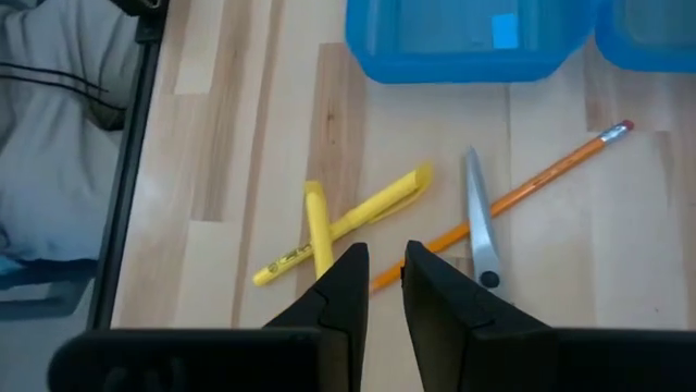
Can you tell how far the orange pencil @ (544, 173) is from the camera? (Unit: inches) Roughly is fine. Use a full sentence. Seen from the camera, the orange pencil @ (544, 173) lies at a depth of 8 inches.
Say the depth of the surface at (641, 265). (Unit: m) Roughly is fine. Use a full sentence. The camera is separated from the surface at (641, 265) by 0.19 metres.
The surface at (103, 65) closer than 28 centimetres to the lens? No
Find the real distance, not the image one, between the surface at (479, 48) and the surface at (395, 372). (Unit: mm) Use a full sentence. A straight line from the surface at (479, 48) to the surface at (395, 372) would be 213 millimetres long.
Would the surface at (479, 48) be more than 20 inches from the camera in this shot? No
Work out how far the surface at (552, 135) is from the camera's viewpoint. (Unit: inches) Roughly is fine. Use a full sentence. The surface at (552, 135) has a depth from the camera of 8 inches.
